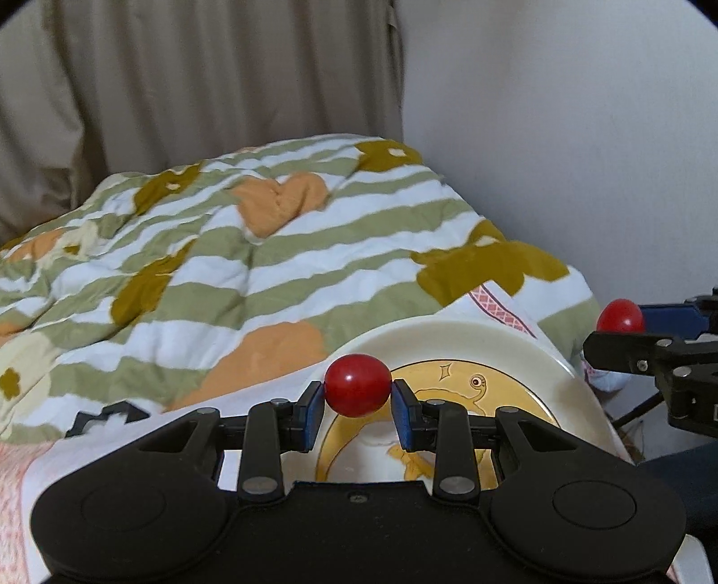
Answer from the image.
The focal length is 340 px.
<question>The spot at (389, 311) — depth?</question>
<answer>~43.9 cm.</answer>
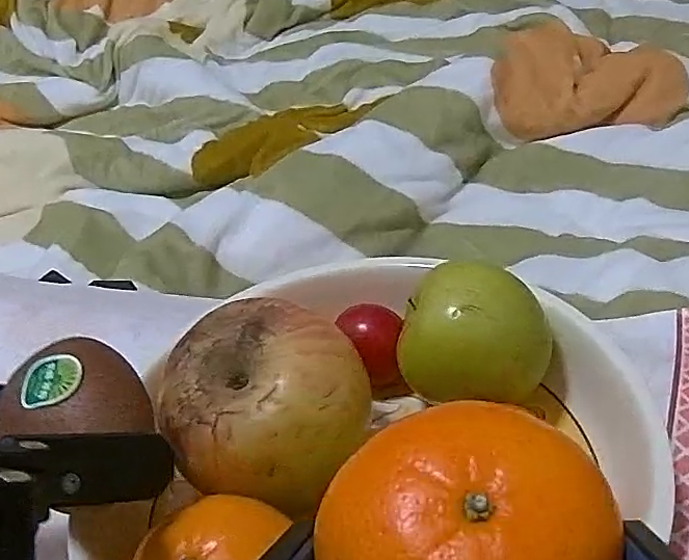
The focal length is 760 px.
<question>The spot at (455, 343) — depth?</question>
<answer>~25.9 cm.</answer>
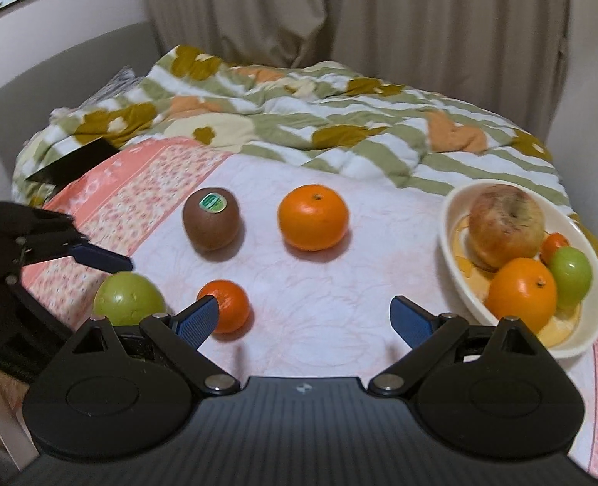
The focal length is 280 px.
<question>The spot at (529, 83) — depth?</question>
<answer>~84.2 cm.</answer>
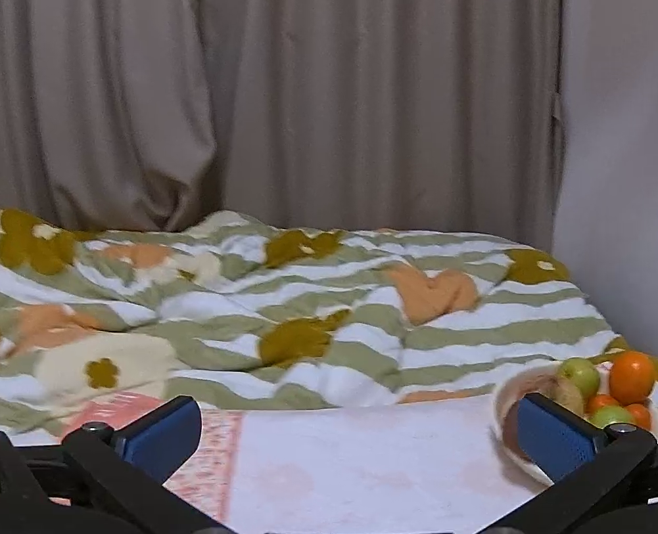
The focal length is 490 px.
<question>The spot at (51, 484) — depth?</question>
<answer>~8.5 cm.</answer>
